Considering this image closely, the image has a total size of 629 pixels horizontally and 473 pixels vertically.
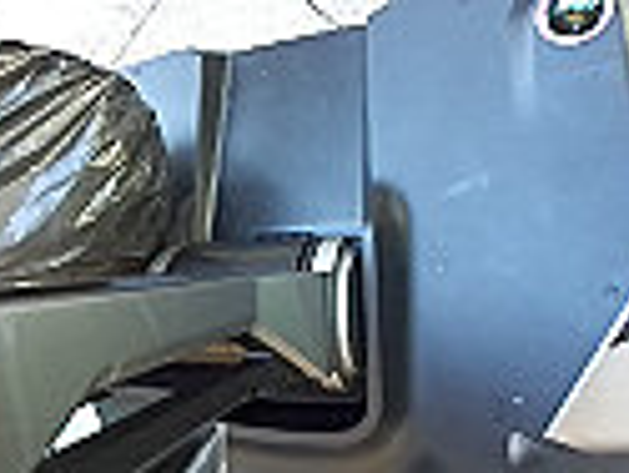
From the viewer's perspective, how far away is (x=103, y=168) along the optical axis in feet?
1.097

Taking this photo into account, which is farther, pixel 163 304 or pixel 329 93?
pixel 329 93

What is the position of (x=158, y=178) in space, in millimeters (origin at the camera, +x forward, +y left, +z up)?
(377, 130, 48)

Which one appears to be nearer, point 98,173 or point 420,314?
point 98,173

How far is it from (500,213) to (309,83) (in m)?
0.253

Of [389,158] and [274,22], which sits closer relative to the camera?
[389,158]

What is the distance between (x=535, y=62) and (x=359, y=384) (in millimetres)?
311

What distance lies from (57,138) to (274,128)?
9.60 inches

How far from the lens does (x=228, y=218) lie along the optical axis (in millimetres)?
517

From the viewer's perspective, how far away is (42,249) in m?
0.308

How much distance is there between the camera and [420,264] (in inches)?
15.53

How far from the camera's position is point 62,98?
0.325 m

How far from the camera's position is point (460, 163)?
0.400m

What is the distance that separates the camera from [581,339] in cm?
35.4

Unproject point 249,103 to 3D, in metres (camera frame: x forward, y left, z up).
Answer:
(0.531, 0.077, 0.156)

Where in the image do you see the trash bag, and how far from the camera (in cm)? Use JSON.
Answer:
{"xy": [37, 178], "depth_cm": 31.1}

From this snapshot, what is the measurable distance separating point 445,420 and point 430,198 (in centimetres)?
18.6

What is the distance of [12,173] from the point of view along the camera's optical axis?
11.99 inches
